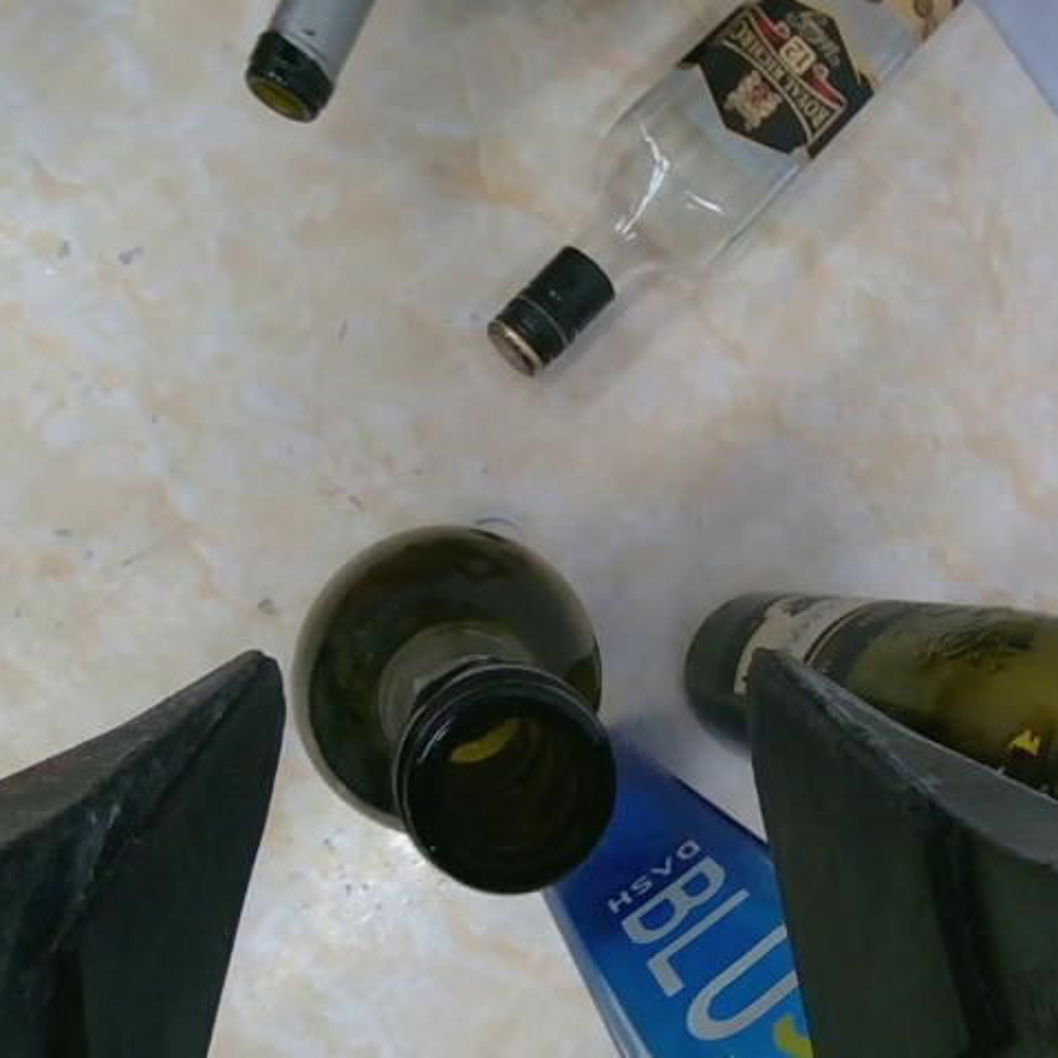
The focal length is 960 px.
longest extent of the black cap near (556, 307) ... 52 millimetres
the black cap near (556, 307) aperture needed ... 27 millimetres
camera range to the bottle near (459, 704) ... 121 millimetres
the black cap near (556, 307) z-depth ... 370 millimetres
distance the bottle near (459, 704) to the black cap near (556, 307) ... 273 millimetres
